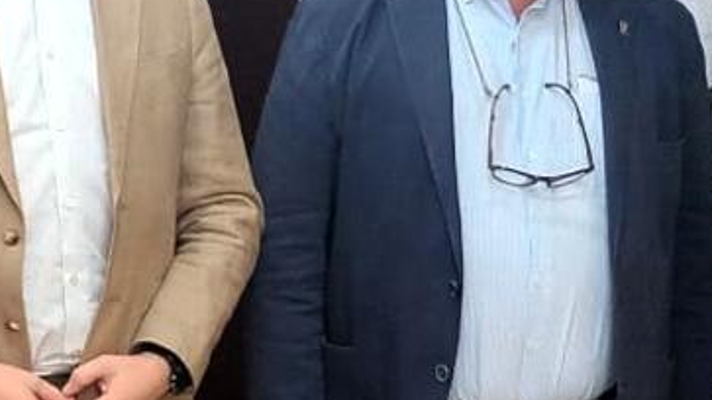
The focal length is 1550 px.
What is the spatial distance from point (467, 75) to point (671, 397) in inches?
23.9

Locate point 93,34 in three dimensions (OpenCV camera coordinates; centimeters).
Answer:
(-36, -23, 214)

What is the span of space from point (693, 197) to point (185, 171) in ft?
2.56

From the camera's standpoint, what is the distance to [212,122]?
2.24 metres

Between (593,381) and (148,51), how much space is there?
0.80 m

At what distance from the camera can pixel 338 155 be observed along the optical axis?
2.28 meters

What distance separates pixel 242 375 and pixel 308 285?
0.68m

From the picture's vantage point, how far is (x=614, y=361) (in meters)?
2.27

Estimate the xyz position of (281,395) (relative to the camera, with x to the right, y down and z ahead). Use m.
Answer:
(-0.11, 0.28, 2.27)

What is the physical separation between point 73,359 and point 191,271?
0.19 metres

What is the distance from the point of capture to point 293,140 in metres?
2.27

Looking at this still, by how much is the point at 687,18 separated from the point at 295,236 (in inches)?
27.6

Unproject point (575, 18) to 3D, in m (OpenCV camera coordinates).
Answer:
(0.33, -0.28, 2.33)

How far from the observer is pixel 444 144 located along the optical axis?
7.26 ft

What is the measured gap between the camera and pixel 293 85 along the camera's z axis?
228 centimetres

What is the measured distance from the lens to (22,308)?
2.10 metres

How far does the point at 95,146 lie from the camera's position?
83.6 inches

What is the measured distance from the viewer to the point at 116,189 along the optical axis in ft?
6.94
